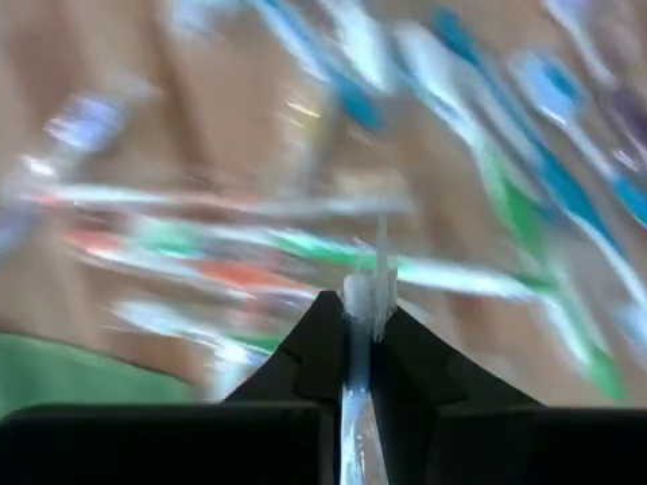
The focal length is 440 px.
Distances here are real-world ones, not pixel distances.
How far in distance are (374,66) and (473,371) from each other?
16.0cm

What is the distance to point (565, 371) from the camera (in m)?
0.197

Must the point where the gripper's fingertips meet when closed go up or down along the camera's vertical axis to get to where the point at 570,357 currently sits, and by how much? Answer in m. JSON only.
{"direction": "down", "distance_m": 0.032}

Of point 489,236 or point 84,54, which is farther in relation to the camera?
point 84,54

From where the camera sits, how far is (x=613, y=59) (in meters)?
0.191

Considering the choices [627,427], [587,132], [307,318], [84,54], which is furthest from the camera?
[84,54]

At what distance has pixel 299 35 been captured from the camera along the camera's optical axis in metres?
0.202

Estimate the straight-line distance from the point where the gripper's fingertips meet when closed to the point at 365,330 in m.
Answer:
0.020

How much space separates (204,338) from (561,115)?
0.625 ft

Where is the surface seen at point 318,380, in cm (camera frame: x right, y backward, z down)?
(-0.1, -6.5, 2.1)

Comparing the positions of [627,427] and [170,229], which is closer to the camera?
[627,427]

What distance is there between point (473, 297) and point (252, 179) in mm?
117

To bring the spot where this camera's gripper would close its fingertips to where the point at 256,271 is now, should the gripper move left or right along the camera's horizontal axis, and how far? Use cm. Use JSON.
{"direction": "left", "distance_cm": 3.9}

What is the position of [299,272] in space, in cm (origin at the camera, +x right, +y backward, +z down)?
(-1.1, -20.2, 1.4)

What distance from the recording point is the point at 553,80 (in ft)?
0.624

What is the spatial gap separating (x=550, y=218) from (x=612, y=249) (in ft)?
0.096

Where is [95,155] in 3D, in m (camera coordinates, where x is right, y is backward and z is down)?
(-0.116, -0.217, -0.044)

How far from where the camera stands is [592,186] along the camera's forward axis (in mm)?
191

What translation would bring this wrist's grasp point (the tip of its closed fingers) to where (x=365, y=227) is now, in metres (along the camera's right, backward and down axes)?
(0.012, -0.093, -0.027)

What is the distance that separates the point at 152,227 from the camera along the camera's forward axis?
0.207 meters

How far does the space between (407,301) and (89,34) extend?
0.208 m

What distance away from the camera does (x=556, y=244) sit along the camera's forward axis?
0.191 meters

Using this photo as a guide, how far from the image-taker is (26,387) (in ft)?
0.741

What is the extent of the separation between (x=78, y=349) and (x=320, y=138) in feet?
0.547

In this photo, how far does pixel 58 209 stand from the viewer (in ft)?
0.721

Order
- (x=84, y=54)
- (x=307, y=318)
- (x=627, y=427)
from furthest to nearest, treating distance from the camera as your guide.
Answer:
(x=84, y=54) > (x=307, y=318) > (x=627, y=427)
